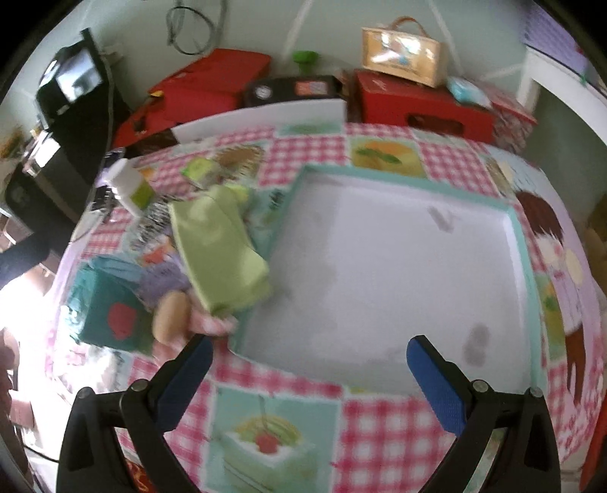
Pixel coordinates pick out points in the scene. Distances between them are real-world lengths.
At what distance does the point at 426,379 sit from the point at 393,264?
15.7 centimetres

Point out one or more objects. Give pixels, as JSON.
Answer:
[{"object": "shallow white tray", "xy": [516, 227]}]

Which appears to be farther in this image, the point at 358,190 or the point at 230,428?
the point at 358,190

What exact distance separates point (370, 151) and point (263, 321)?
11.29 inches

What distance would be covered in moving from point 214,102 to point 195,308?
443mm

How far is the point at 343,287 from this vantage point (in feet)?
0.715

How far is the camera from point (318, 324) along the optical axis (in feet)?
0.667

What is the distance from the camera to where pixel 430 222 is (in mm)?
243

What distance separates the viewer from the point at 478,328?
17.8cm

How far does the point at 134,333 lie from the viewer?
0.693ft

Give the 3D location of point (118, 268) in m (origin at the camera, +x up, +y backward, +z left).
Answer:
(-0.001, -0.213, 0.228)

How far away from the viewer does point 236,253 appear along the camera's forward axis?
0.217m

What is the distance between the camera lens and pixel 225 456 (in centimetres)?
15.0

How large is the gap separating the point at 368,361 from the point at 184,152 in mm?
483

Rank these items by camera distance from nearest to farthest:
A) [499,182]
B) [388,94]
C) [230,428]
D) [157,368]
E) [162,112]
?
1. [230,428]
2. [157,368]
3. [499,182]
4. [388,94]
5. [162,112]

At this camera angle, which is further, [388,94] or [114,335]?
[388,94]

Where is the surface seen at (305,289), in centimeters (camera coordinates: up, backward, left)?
(-2.1, -22.1, 0.2)

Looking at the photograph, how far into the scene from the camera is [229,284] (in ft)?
0.634
